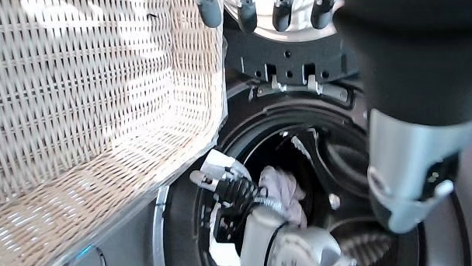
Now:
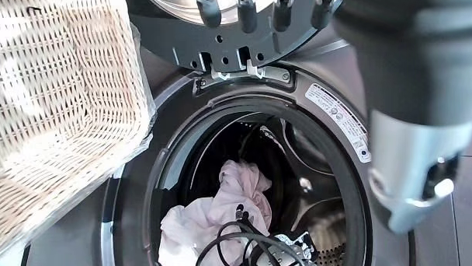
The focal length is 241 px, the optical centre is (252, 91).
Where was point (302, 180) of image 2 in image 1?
[331, 196]
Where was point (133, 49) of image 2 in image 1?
[220, 57]
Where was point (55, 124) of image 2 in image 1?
[148, 114]
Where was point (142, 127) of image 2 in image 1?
[214, 125]
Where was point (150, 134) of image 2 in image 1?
[218, 133]
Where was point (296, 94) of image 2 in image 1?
[353, 113]
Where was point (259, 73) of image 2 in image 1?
[318, 89]
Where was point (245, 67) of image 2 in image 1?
[306, 82]
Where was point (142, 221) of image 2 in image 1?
[191, 212]
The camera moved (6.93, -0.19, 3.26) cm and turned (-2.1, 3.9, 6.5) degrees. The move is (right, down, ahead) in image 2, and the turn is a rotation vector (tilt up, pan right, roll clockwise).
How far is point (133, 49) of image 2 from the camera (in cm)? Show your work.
Same point in image 1: (220, 57)
Lens distortion: small
Without the rotation = (220, 57) rotated by (2.1, -3.9, -6.5) degrees = (199, 52)
Shift in x = 199 - 133 = 66 px
Pixels from centre = 199 - 252 = -53 px
Depth = (focal length * move right - pixels from centre * move ahead) / shift = (241 * 6.93 - (-53) * 3.26) / 66 = (1670.13 - (-172.78)) / 66 = 1842.91 / 66 = 27.9 cm
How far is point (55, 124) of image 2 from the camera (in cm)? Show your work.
Same point in image 1: (148, 114)
Lens distortion: small
Without the rotation = (148, 114) rotated by (2.1, -3.9, -6.5) degrees = (131, 119)
Shift in x = 131 - 55 = 76 px
Pixels from centre = 131 - 252 = -121 px
Depth = (focal length * move right - pixels from centre * move ahead) / shift = (241 * 6.93 - (-121) * 3.26) / 76 = (1670.13 - (-394.46)) / 76 = 2064.59 / 76 = 27.2 cm
